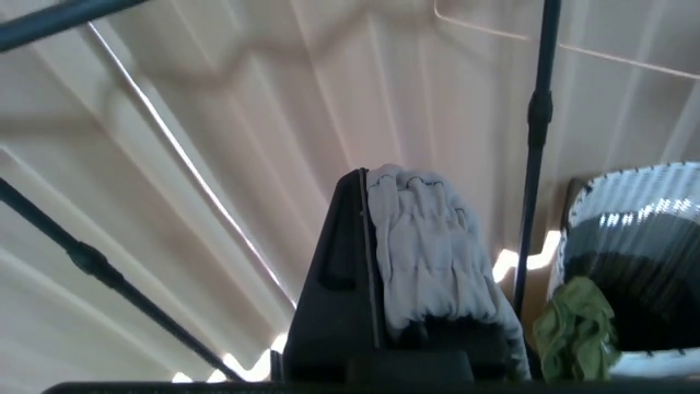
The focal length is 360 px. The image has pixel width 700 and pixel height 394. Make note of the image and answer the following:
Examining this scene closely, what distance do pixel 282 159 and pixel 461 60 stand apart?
407 mm

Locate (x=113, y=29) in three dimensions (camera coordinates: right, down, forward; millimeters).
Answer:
(-323, -226, 495)

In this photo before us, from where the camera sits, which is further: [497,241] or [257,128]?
[497,241]

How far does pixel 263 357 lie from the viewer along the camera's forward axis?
4.049ft

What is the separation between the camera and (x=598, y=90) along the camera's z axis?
2.740 feet

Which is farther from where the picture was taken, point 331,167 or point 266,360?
point 266,360

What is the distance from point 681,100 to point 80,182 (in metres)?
1.39

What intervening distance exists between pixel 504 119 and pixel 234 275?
79.1 centimetres

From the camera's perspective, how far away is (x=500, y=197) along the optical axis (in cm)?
100.1

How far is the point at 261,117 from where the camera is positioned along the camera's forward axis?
0.67 metres

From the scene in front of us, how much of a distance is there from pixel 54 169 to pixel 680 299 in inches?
57.12

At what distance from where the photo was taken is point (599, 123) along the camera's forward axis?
2.972 ft

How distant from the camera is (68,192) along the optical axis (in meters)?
0.64

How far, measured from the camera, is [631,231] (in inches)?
38.31

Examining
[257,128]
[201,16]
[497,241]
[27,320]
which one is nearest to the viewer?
[201,16]

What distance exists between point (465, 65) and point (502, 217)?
0.53 metres

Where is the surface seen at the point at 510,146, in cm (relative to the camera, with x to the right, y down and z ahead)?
(39.9, -11.7, 88.6)

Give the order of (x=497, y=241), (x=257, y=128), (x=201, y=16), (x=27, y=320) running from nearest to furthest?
(x=201, y=16), (x=257, y=128), (x=27, y=320), (x=497, y=241)

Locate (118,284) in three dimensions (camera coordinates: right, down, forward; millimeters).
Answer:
(-376, 149, 586)

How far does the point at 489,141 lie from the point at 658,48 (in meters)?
0.41

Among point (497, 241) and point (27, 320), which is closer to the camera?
point (27, 320)

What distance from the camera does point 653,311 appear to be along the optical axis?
101.1 centimetres

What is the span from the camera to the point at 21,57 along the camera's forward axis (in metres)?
0.54
